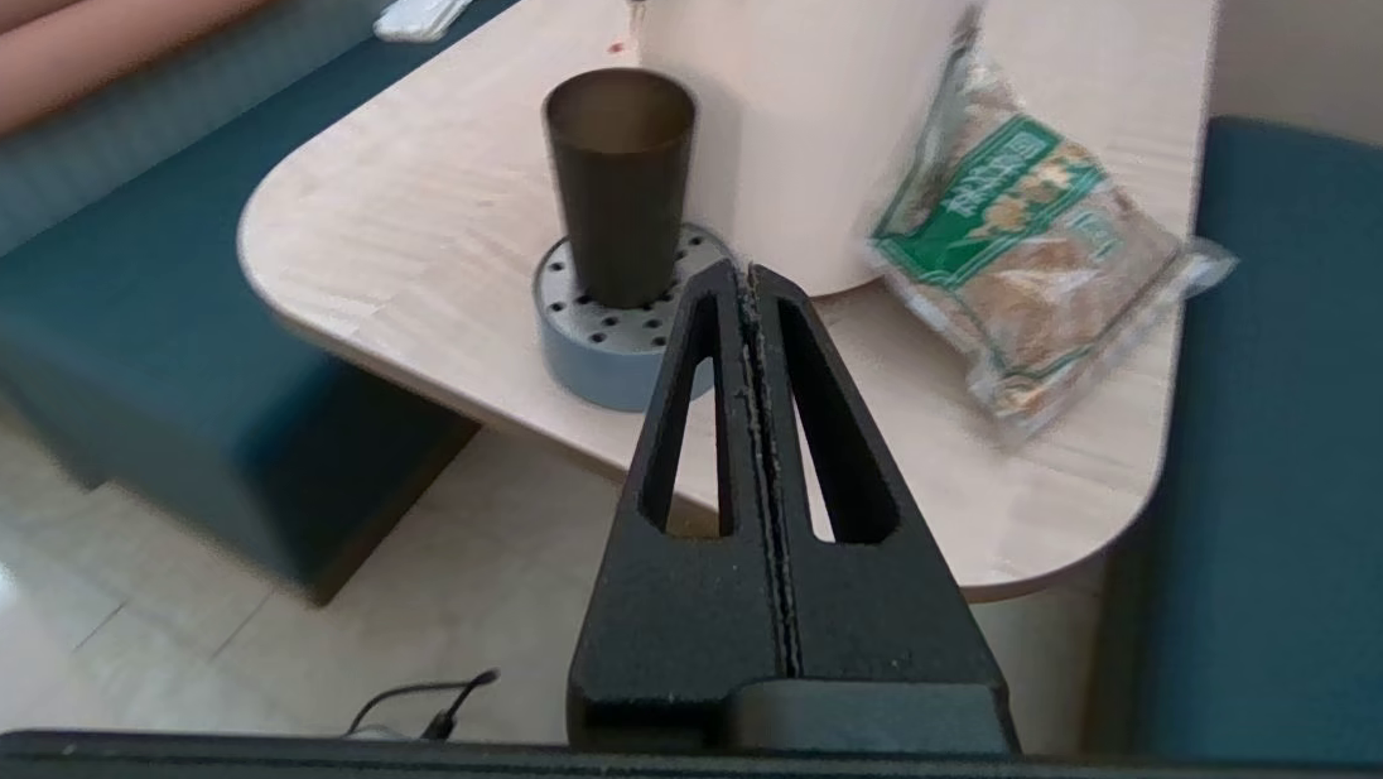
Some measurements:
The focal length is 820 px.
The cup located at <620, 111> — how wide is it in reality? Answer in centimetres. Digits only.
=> 6.4
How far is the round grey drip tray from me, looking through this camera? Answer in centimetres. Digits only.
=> 44.2
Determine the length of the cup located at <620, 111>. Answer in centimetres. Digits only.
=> 12.8
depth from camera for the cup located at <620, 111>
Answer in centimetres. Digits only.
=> 42.3
